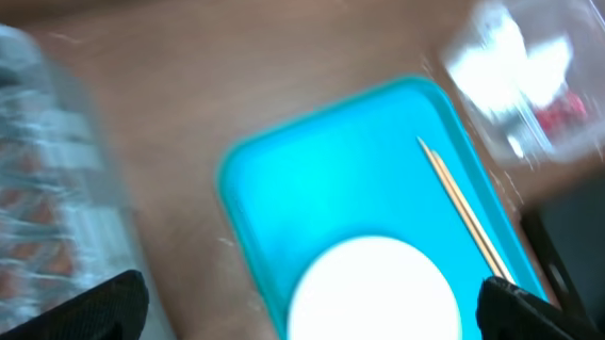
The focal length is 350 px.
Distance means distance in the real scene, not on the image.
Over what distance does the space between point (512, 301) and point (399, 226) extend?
34.4cm

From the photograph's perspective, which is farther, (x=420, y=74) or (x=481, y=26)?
(x=420, y=74)

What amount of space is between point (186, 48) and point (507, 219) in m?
0.448

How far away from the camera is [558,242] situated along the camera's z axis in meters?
0.402

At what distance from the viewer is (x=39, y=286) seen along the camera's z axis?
336 mm

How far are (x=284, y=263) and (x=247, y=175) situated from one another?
4.23 inches

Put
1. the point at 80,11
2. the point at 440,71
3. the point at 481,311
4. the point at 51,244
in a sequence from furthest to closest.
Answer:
the point at 440,71
the point at 80,11
the point at 51,244
the point at 481,311

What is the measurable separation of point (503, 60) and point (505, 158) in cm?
13.8

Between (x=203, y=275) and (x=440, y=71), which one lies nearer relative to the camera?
(x=203, y=275)

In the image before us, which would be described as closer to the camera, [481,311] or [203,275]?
[481,311]

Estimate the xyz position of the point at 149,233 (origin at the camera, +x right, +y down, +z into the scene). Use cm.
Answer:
(-16.3, 6.8, 37.5)

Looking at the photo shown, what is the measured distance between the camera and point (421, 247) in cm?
41.2

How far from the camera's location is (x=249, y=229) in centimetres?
38.5

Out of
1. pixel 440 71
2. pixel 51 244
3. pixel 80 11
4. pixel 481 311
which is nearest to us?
pixel 481 311

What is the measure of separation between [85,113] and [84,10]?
0.450 feet

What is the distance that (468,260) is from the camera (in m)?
0.417

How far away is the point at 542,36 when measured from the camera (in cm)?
50.0

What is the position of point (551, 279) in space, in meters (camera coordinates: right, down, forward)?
(0.314, 0.139, 0.423)

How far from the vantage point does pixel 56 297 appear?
13.25 inches

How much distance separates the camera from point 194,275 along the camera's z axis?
1.222ft

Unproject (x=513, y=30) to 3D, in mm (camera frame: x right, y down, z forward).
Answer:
(308, -203, 487)

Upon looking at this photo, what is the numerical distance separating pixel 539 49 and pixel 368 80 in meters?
0.275

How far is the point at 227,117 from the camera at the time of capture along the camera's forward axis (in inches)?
16.17
